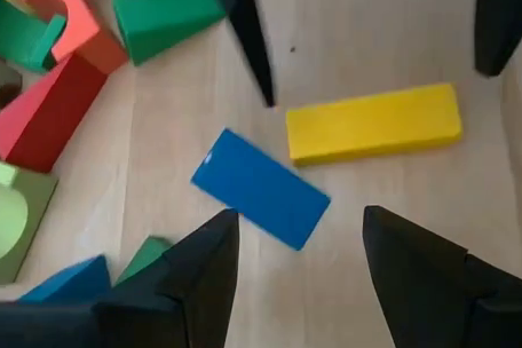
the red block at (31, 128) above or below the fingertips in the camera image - above
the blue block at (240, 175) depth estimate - 16.9 cm
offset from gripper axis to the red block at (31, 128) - 13.0 cm to the left / 0.9 cm up
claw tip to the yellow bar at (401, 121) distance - 8.4 cm
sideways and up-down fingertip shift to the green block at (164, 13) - 6.6 cm to the left / 6.5 cm up
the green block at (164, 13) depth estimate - 20.1 cm
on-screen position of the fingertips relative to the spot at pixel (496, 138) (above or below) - below
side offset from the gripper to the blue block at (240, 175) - 2.1 cm to the left
